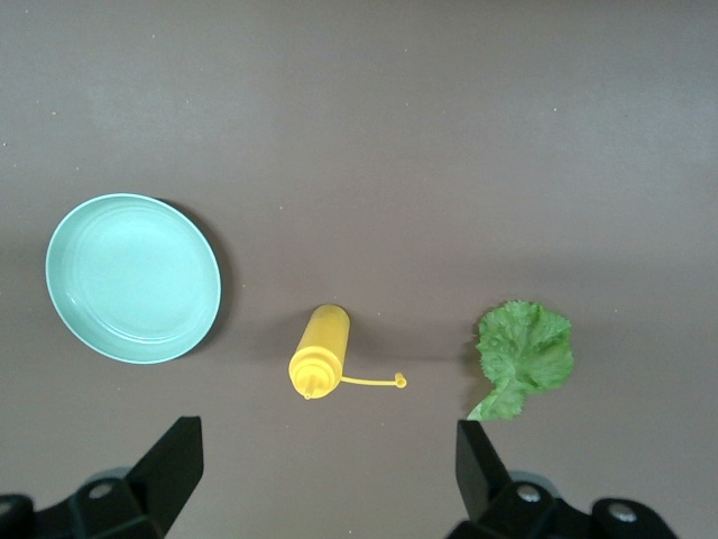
Straight-line range from the fingertips to the yellow squeeze bottle: 21.1 cm.
Along the gripper's pointing direction, the lettuce lies ahead of the fingertips by 34.2 cm.
Right now, the mint-green plate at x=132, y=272 is 42.8 cm from the gripper tips.
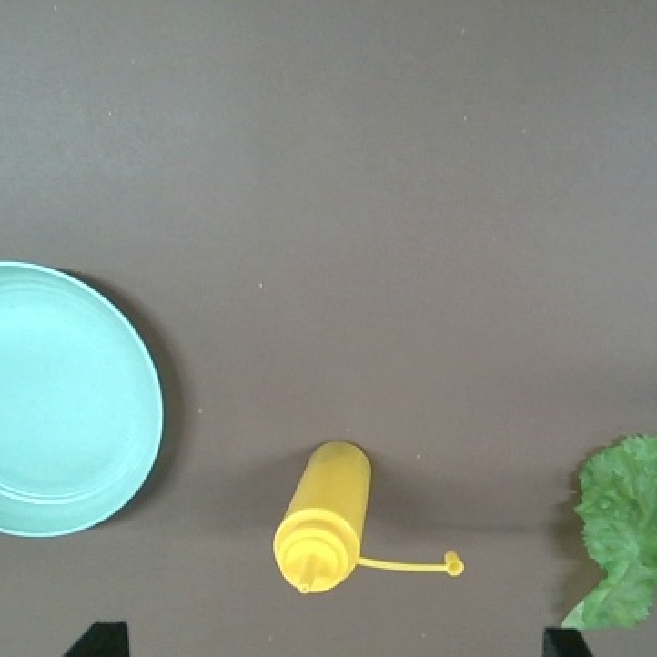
Straight-line range from the fingertips to the mint-green plate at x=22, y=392: 42.8 cm.
Along the gripper's pointing direction, the lettuce lies ahead of the fingertips by 34.4 cm.
Right now, the yellow squeeze bottle is 21.3 cm from the gripper tips.
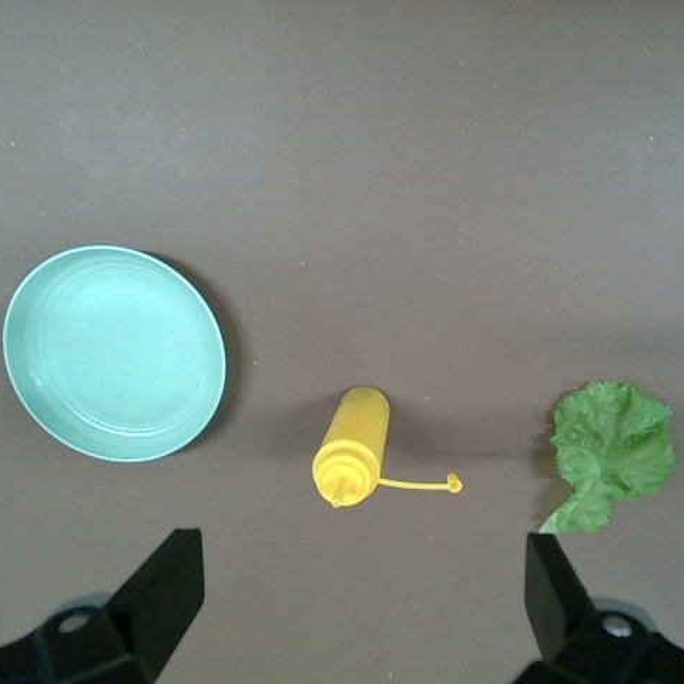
Straight-line range from the fingertips to the lettuce: 40.4 cm.
Along the gripper's pointing direction, the yellow squeeze bottle lies ahead of the fingertips by 20.5 cm.
Right now, the mint-green plate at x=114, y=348 is 42.7 cm from the gripper tips.
